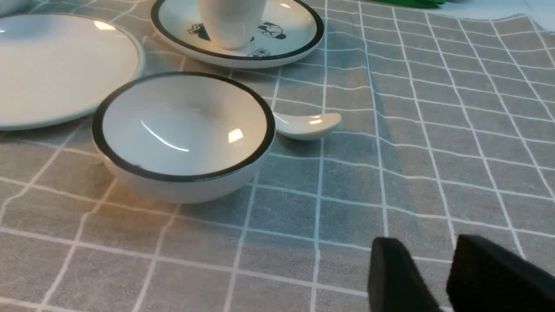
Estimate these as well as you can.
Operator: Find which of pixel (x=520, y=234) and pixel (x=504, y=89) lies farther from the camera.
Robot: Pixel (x=504, y=89)
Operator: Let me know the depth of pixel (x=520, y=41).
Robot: About 53.1 cm
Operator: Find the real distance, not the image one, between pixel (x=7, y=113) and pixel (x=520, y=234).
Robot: About 39.5 cm
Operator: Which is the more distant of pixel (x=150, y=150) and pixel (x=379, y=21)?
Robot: Pixel (x=379, y=21)
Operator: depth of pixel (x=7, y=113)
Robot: About 30.0 cm
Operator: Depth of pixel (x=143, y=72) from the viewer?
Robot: About 37.4 cm
